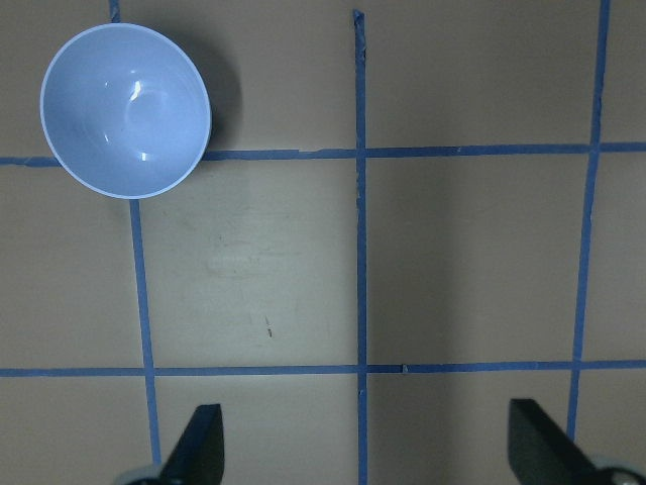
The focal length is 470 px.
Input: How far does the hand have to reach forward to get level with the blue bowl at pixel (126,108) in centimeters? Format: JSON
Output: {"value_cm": 32.3}
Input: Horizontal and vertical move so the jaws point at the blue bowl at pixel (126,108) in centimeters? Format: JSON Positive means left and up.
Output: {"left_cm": 21.3, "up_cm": 15.7}
